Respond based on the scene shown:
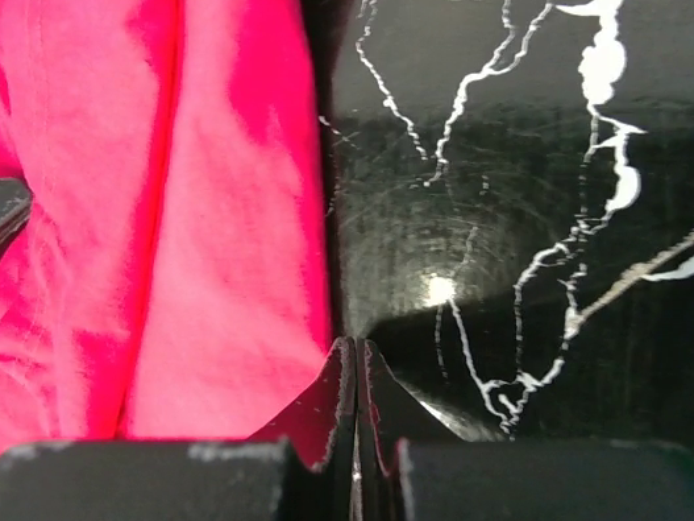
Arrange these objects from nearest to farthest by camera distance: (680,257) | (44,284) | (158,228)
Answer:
(680,257) < (158,228) < (44,284)

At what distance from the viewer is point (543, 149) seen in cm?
11.9

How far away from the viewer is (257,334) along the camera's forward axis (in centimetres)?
16.0

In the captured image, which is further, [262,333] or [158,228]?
[158,228]

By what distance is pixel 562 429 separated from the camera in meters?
0.124

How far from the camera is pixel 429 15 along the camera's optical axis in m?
0.129

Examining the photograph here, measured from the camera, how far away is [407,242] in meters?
0.140

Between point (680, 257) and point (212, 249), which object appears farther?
point (212, 249)

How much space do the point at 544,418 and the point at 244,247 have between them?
9.6 cm

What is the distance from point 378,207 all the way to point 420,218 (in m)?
0.013

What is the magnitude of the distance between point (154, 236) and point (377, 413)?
123 mm

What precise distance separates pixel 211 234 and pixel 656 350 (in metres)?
0.124

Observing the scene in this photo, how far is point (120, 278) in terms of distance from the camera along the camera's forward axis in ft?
0.610

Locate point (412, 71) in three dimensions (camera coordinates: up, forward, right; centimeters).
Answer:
(4.8, 13.4, 1.7)

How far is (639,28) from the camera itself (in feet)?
0.348

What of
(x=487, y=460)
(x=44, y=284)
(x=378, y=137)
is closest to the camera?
(x=487, y=460)

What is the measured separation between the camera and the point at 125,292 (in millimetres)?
187

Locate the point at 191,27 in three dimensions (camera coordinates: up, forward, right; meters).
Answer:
(0.068, 0.155, -0.045)

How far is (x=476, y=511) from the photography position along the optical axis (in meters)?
0.030

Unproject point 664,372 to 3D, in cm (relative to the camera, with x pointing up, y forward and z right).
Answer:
(-2.5, 11.1, 7.1)

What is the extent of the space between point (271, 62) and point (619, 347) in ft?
0.375

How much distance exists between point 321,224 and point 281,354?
1.63 inches
